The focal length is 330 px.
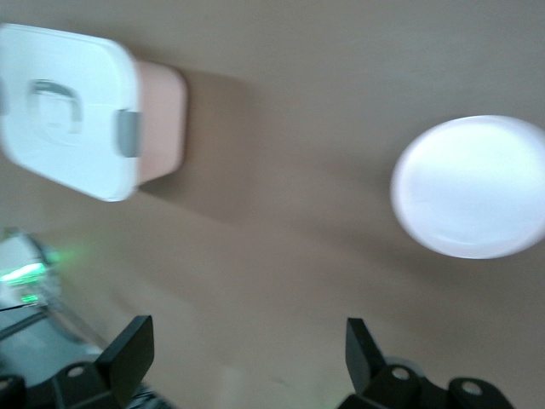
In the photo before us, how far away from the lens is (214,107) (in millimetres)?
562

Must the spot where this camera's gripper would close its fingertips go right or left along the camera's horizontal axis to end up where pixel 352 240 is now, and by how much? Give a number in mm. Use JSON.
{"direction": "right", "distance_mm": 131}

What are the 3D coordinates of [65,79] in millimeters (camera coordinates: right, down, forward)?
(-308, -186, 480)

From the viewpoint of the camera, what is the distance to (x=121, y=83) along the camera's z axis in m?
0.43

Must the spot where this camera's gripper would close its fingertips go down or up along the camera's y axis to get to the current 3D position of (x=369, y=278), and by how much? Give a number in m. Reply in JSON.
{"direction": "down", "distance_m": 0.053}

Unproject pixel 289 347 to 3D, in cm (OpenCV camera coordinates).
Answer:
(2.7, 26.3, 61.1)

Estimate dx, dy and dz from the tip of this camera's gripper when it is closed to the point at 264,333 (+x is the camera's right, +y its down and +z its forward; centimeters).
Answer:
(-0.9, 18.4, 46.5)

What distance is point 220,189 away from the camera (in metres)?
0.59

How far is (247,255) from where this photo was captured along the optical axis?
60.2 cm

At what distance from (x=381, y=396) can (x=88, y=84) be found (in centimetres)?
52.0

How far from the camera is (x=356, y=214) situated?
49.9 centimetres

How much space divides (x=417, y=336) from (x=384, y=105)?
0.35m

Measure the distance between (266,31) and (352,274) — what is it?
397mm

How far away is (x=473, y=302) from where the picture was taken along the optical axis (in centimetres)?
45.6

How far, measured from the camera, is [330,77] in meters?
0.47

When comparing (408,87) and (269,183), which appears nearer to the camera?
(408,87)

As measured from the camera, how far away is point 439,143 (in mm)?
423

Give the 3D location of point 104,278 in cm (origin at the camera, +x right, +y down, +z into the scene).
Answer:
(-42.0, 17.8, 80.7)

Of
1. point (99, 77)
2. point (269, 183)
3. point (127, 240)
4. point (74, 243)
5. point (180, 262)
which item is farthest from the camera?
point (74, 243)

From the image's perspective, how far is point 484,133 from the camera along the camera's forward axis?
0.40 metres

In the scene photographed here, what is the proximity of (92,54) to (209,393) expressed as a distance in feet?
2.30

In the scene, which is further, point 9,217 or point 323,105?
point 9,217

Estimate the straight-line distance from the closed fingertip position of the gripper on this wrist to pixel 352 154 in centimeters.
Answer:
36.6

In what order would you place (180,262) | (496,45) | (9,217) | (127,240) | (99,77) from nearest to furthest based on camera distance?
(496,45) → (99,77) → (180,262) → (127,240) → (9,217)

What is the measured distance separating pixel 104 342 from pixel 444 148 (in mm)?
922

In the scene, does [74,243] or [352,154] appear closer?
[352,154]

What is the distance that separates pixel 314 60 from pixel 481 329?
0.45 meters
